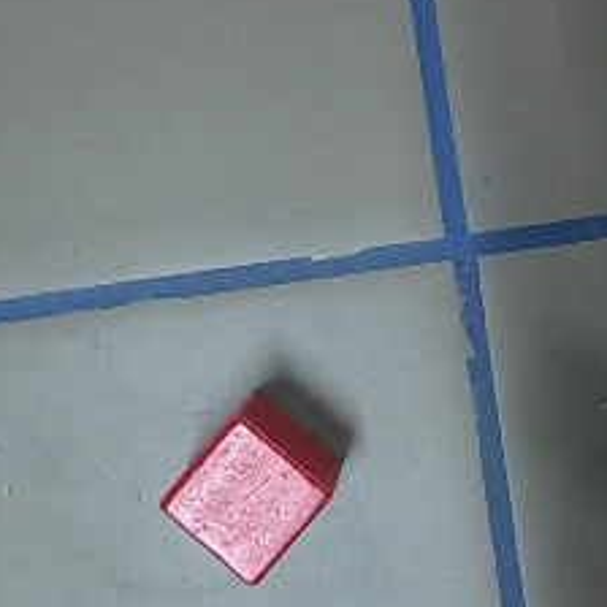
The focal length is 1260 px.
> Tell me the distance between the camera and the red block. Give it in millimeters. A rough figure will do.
484 mm
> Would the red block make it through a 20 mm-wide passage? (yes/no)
no
